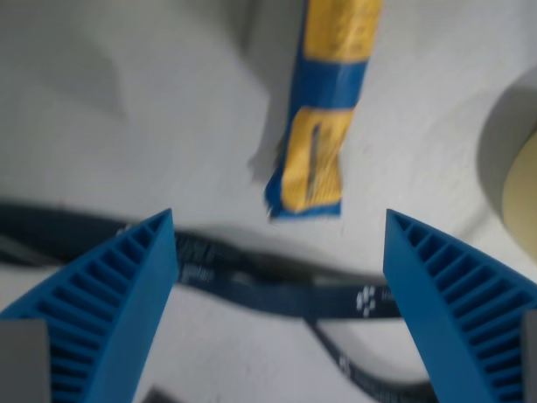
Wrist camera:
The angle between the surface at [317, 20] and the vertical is 45 degrees.
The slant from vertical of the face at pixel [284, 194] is 65 degrees.
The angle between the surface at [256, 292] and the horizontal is 8 degrees.
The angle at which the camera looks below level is 69 degrees.
